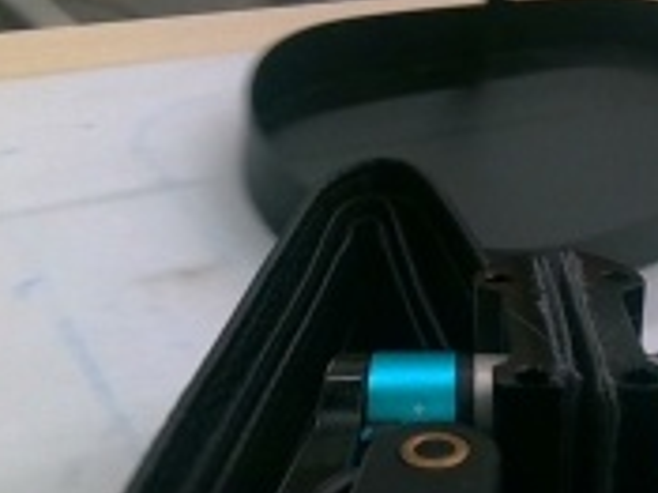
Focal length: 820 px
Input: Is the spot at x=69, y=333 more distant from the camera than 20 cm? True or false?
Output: true
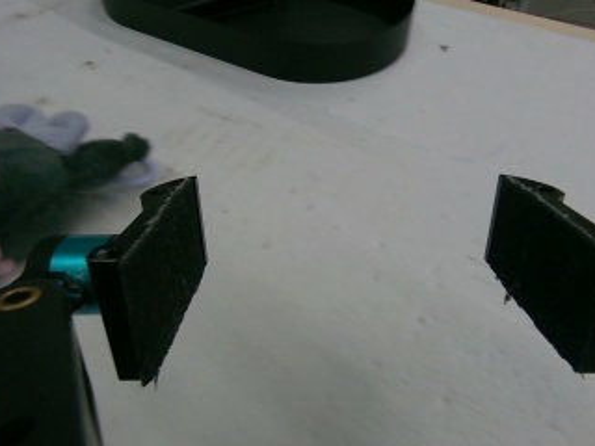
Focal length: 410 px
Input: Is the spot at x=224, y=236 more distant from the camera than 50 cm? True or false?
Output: false
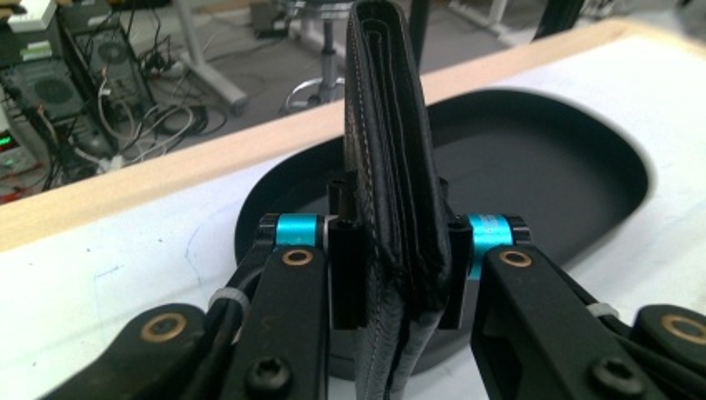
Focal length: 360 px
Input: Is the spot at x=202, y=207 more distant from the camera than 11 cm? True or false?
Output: true
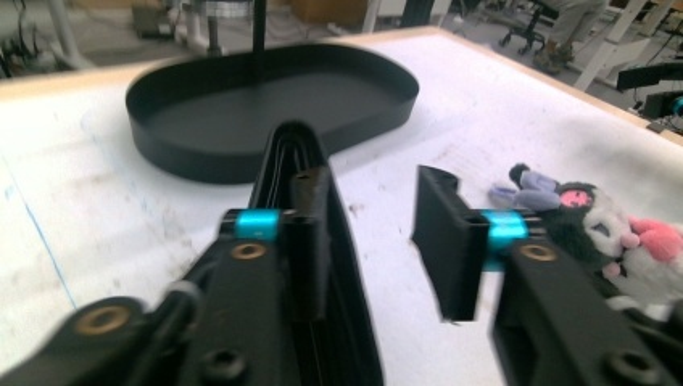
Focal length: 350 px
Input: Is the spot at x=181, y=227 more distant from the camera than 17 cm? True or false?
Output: true
